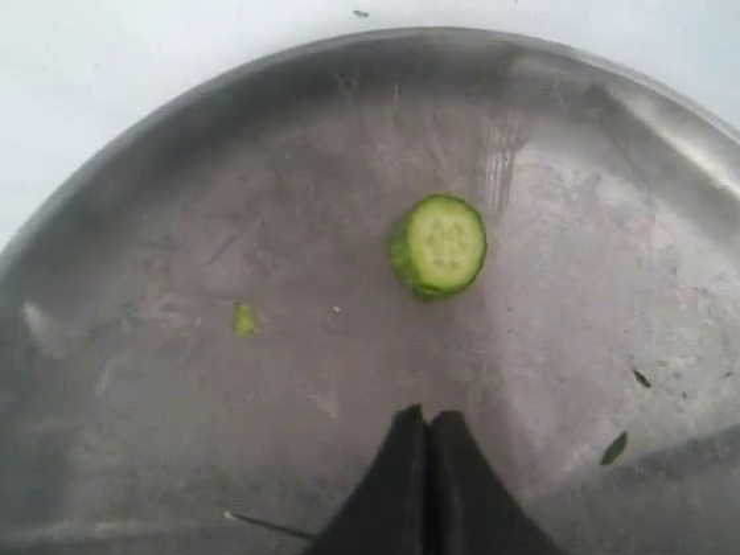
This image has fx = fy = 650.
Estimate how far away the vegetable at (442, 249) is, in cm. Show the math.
Actual size ≈ 2.4 cm
Endpoints: (407, 214), (472, 279)
Size in the image = √((472 − 407)² + (279 − 214)²) = 92 px
Distance from the camera = focal length × actual size ÷ size in the image = 650 × 2.4 ÷ 92 = 17.0 cm
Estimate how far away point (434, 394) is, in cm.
16.3
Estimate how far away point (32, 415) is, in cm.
13.6
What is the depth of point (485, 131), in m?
0.188
